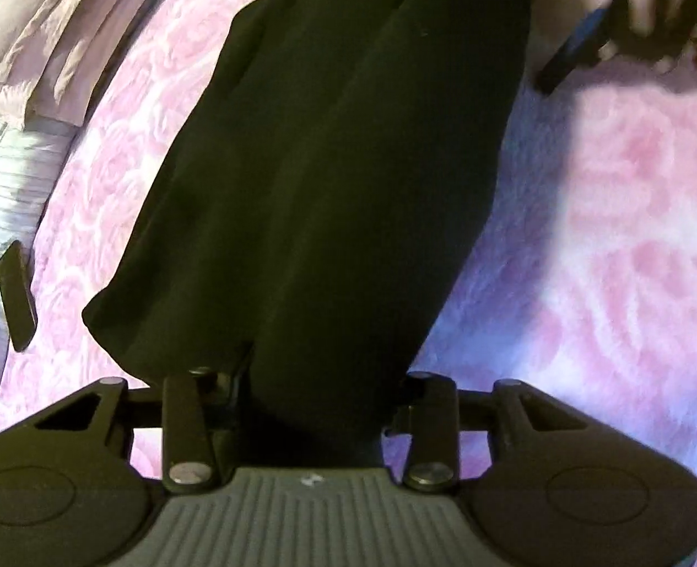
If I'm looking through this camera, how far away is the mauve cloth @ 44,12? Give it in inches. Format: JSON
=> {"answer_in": 14.5}
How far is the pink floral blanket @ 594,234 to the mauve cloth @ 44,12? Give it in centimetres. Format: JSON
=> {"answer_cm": 68.5}
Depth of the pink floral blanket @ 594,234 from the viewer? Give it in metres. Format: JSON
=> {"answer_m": 0.145}
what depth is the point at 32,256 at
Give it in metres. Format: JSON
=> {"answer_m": 0.486}
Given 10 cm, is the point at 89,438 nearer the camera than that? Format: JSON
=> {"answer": true}
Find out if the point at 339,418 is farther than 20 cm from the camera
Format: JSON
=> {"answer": false}
